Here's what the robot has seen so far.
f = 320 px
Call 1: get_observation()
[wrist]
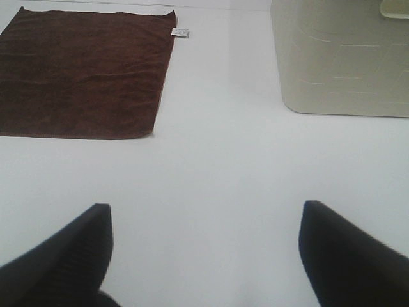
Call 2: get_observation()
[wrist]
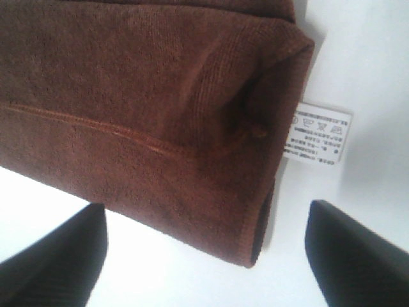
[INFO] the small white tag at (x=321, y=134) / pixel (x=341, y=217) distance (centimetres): 4.9
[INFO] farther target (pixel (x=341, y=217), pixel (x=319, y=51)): pixel (x=319, y=51)
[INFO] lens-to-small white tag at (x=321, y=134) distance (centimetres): 14.2
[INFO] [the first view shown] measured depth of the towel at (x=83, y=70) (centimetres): 54.0
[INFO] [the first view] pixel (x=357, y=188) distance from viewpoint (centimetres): 39.9
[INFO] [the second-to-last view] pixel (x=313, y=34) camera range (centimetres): 38.9
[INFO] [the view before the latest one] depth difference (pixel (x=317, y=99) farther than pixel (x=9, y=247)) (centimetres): 10.9
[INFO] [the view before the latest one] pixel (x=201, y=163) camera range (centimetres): 42.2
